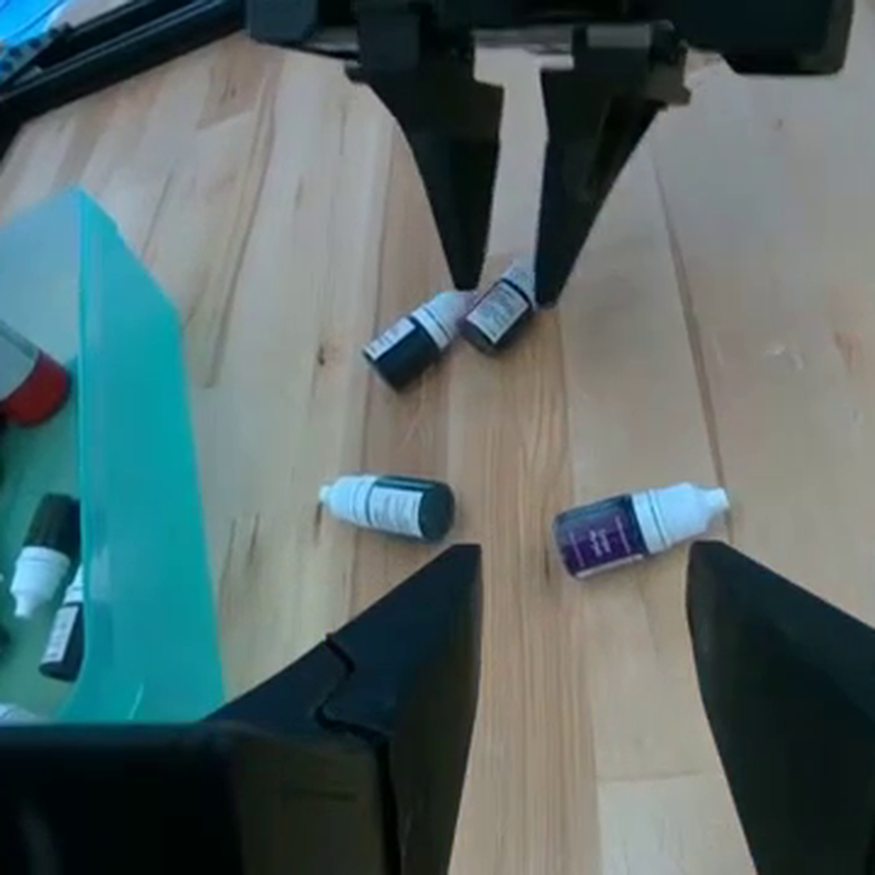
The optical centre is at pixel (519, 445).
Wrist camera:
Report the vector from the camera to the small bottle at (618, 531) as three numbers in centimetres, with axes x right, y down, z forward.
(2.8, 2.4, 21.8)
